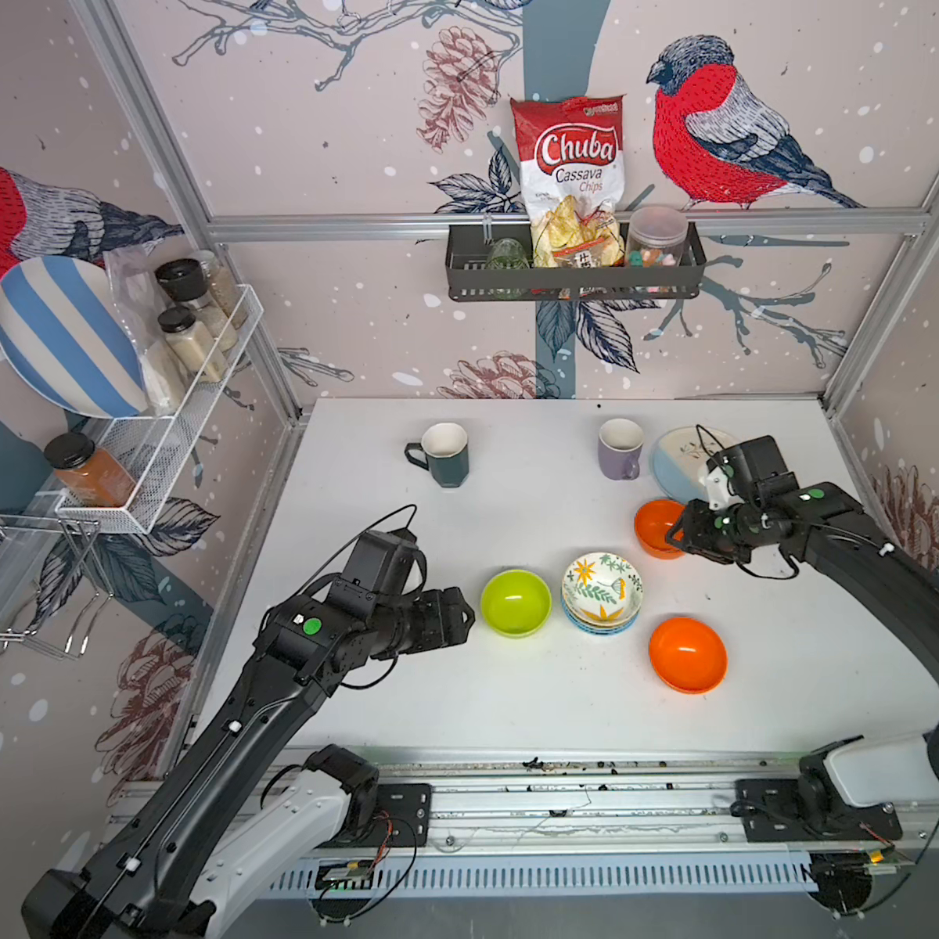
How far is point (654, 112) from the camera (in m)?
0.854
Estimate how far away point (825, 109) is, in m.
0.845
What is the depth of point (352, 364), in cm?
119.9
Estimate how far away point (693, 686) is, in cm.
80.8
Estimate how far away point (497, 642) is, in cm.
88.5
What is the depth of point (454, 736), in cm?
83.0
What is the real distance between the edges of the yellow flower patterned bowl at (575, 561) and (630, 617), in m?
0.120
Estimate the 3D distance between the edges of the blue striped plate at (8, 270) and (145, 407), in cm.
19.5
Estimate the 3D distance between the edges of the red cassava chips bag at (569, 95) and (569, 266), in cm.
23.4
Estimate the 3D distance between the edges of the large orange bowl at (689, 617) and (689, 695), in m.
0.112
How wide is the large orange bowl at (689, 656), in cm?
11.5
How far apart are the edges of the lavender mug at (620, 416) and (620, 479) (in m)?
0.119
